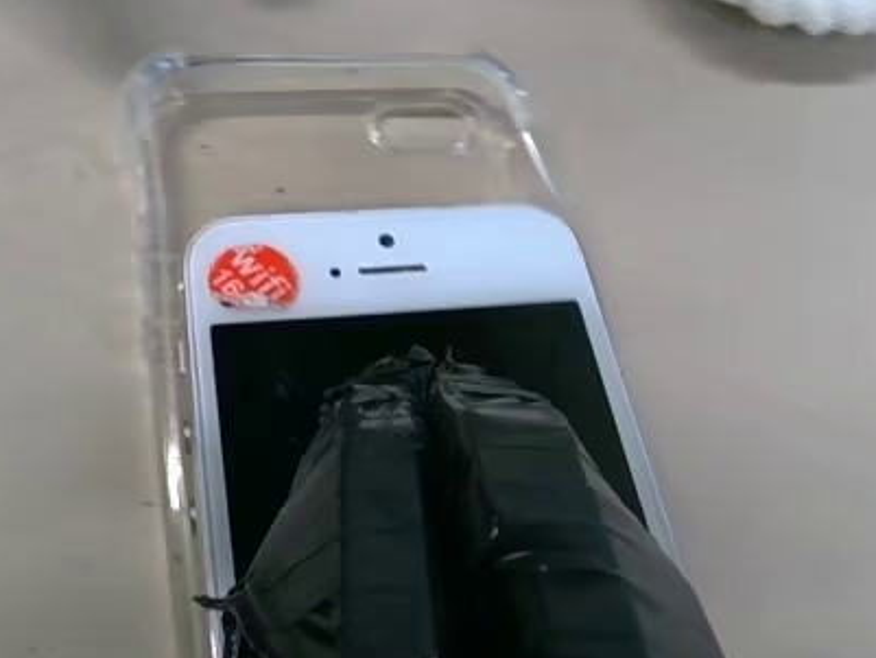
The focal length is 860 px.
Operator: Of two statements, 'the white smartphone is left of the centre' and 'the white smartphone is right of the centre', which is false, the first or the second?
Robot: the second
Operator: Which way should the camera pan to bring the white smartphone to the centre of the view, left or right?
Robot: left
